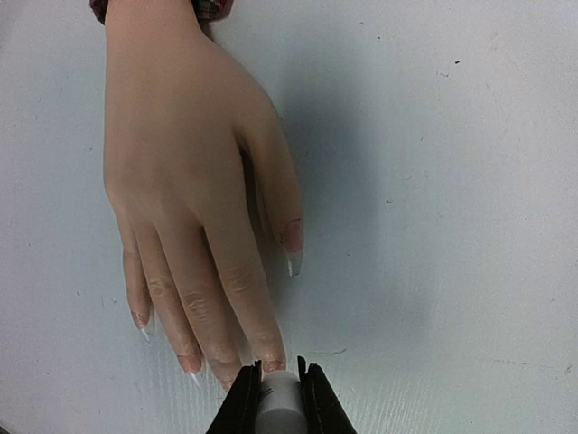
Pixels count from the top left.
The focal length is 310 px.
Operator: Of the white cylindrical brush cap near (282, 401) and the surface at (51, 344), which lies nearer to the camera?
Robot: The white cylindrical brush cap near (282, 401)
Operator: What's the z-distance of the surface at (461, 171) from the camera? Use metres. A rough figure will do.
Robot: Approximately 0.13 m
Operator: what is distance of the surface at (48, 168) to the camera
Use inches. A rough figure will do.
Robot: Approximately 6 in
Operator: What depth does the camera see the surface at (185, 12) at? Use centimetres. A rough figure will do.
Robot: Approximately 12 cm
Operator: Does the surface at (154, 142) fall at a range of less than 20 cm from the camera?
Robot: Yep
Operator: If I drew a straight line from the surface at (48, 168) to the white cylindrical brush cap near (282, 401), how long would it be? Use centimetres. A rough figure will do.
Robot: Approximately 19 cm
